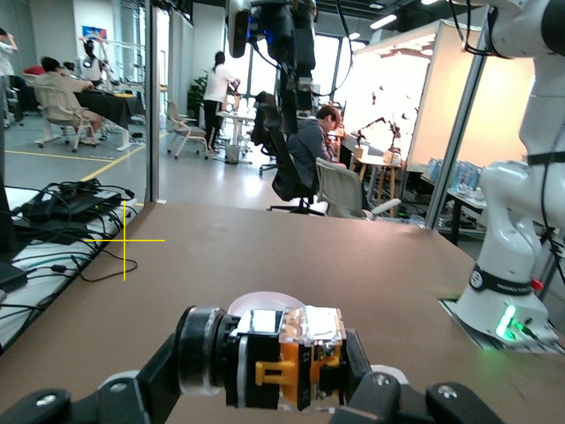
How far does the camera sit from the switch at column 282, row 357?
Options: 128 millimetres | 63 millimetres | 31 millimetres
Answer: 128 millimetres
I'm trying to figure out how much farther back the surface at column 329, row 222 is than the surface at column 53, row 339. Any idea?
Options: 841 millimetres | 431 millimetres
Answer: 841 millimetres
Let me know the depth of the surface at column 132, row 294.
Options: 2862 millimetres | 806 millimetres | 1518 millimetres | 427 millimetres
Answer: 806 millimetres
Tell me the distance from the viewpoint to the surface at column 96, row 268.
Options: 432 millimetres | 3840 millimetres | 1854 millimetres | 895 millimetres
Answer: 895 millimetres
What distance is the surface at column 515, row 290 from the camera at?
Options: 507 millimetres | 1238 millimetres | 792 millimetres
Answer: 792 millimetres
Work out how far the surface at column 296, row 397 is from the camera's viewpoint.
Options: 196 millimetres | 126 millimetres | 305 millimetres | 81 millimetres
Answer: 126 millimetres
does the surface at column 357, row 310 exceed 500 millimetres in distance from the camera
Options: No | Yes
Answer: Yes
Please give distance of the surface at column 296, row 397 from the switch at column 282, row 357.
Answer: 15 millimetres
